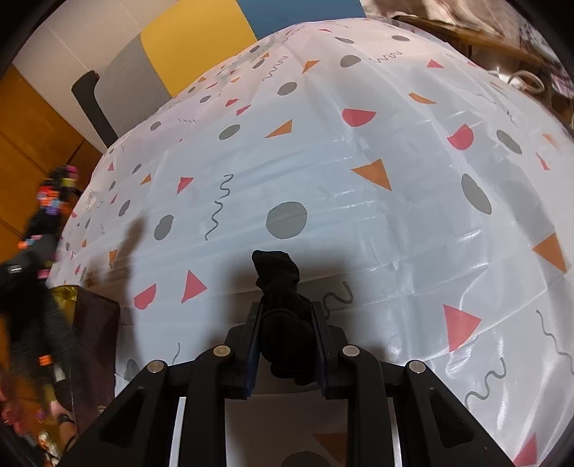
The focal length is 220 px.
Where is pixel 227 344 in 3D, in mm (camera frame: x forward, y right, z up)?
(83, -24, -38)

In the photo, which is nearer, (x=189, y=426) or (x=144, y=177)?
(x=189, y=426)

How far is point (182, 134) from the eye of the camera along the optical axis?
34.8 centimetres

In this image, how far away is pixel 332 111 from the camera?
183mm

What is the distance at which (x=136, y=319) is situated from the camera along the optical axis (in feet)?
0.55

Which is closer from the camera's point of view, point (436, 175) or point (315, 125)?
point (436, 175)

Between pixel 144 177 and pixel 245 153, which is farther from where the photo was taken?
pixel 144 177

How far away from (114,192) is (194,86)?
1.543 ft

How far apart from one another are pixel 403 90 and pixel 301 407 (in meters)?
0.27

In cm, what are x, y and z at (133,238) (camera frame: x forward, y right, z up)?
(22.1, -18.3, 1.5)

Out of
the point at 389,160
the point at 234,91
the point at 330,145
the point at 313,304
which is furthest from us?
the point at 234,91

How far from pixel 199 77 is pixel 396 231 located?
0.82 metres

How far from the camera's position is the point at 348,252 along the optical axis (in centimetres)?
13.0

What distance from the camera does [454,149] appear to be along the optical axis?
0.385 ft

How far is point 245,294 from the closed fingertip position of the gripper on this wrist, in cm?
3.2

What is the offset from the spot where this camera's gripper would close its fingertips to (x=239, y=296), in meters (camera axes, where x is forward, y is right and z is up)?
(0.015, -0.032, 0.006)

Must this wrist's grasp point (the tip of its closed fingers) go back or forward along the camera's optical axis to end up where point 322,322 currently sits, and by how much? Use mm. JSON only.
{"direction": "back", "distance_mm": 36}

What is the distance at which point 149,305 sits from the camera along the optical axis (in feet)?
0.56

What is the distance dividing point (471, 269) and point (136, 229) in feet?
1.06

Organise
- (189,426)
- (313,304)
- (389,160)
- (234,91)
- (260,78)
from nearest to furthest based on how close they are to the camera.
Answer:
(189,426) < (313,304) < (389,160) < (260,78) < (234,91)

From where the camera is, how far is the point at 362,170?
148 mm

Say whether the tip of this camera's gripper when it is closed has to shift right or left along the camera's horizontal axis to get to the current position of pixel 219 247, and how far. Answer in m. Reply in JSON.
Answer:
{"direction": "left", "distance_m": 0.052}

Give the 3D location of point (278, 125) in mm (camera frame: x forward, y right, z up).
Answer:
(209, -7, 134)

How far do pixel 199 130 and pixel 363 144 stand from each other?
262 mm

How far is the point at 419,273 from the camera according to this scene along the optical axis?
0.11m

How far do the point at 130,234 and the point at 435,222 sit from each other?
12.17 inches

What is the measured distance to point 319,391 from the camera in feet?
0.34
